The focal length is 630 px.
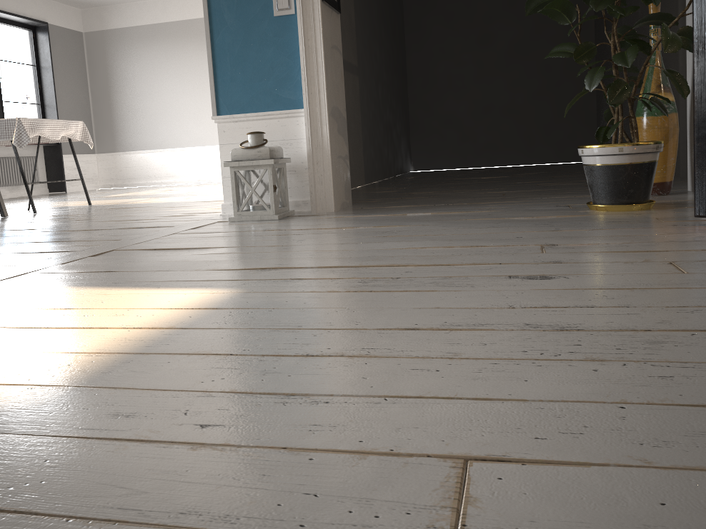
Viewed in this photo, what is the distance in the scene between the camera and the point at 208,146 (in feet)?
33.2

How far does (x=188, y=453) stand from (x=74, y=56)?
36.0 feet

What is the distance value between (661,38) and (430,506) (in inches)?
102

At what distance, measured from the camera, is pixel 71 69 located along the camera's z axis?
10039 mm

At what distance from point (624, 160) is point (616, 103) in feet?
0.81

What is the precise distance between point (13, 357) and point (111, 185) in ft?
33.7

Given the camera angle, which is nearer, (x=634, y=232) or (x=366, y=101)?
(x=634, y=232)

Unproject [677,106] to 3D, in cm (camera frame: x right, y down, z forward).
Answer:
(238, -116, 455)

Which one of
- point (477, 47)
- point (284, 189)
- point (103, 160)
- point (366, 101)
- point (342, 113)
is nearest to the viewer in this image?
point (284, 189)

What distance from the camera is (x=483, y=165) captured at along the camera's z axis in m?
9.20

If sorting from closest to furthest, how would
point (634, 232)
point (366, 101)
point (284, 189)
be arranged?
point (634, 232), point (284, 189), point (366, 101)

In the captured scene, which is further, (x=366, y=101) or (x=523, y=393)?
(x=366, y=101)

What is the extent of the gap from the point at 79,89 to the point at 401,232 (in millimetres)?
9446

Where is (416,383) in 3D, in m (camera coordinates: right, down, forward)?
(0.09, 0.17, 0.90)

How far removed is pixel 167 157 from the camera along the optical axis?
34.0ft

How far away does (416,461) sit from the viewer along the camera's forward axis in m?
0.68

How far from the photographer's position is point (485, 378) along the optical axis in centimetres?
90

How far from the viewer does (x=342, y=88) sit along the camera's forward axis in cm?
382

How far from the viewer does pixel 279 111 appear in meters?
3.57

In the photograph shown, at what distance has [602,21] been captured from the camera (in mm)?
7810

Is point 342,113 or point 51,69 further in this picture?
point 51,69

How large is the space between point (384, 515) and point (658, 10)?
3391 mm

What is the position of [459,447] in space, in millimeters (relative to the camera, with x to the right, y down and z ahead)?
(115, 198, 704)
